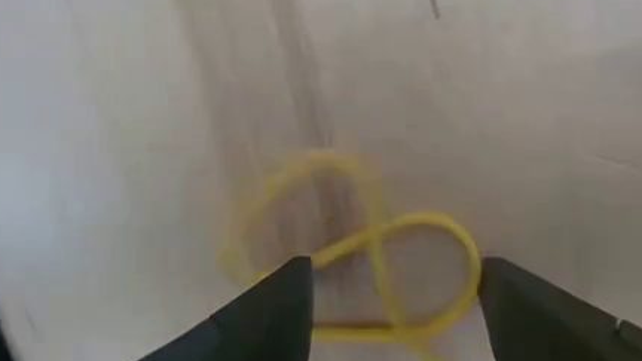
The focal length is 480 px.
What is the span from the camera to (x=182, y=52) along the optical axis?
10.1cm

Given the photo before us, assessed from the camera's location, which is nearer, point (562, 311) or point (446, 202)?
point (562, 311)

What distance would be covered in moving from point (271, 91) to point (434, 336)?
0.210 feet

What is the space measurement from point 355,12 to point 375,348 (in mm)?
72

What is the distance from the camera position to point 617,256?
0.097 metres

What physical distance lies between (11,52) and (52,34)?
1.0cm

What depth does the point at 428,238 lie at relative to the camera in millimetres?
101

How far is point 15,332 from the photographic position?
0.387ft

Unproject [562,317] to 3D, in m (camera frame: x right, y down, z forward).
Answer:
(0.038, 0.021, 0.072)

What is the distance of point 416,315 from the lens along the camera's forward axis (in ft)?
0.344

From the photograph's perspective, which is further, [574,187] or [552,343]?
[574,187]

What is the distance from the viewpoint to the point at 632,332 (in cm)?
6.6

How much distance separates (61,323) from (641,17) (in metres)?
0.141

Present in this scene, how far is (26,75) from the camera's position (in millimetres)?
106

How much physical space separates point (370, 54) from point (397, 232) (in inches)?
1.46

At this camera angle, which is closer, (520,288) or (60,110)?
(520,288)

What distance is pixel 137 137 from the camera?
105 mm

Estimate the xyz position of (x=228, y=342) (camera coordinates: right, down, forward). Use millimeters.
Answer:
(-13, 22, 66)

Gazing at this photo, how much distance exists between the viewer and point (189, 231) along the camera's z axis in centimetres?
10.8

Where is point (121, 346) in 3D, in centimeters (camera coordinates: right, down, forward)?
(-4.7, 3.9, 11.5)

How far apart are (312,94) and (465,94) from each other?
0.031 meters
